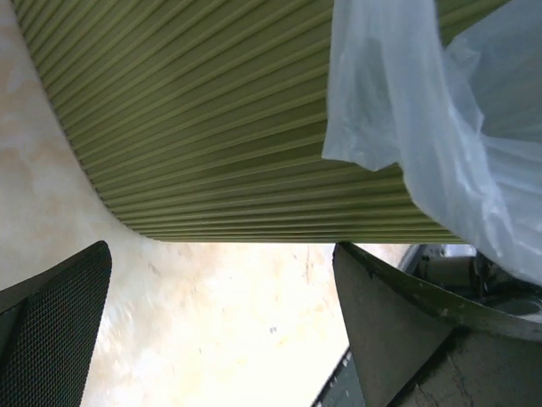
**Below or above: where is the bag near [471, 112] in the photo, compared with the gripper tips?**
above

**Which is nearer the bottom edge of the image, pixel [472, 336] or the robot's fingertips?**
pixel [472, 336]

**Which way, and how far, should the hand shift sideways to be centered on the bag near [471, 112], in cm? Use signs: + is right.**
5.4

